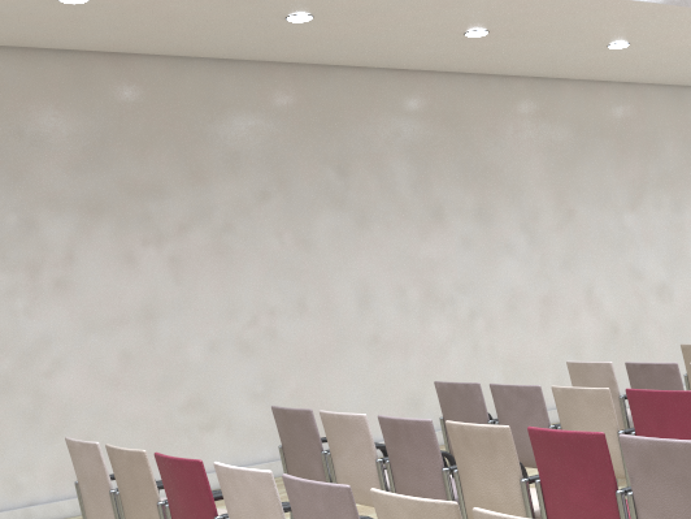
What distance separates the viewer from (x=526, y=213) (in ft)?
37.8

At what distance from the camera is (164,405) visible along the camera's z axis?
9.20 meters

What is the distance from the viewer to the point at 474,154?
11.2m

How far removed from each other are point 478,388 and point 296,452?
125 cm

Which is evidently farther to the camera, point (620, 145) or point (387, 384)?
point (620, 145)

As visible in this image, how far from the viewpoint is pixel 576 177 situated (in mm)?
11932

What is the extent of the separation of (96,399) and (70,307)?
2.40 ft

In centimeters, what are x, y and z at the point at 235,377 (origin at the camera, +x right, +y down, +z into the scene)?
(-90, 98, 957)

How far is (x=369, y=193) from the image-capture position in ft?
34.3

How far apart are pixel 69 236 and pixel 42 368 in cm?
101

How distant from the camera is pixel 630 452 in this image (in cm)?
448

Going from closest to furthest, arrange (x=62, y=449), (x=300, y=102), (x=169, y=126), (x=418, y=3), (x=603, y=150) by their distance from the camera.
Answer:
(x=418, y=3) < (x=62, y=449) < (x=169, y=126) < (x=300, y=102) < (x=603, y=150)

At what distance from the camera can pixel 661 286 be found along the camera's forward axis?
1259 centimetres

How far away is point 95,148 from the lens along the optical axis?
9016mm

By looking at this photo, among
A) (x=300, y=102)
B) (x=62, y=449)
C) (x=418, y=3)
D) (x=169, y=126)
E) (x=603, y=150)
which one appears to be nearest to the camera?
(x=418, y=3)

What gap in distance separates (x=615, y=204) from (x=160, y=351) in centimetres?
547

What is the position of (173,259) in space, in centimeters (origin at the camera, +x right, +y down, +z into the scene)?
(-137, 0, 932)

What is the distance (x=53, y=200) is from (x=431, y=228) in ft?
11.9

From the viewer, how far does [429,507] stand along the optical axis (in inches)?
140

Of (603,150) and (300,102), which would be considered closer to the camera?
(300,102)

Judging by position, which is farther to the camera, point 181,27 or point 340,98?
point 340,98

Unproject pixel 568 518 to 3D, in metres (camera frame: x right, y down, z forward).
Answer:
(0.95, 1.10, 4.87)

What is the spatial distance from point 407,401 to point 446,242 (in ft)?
5.09
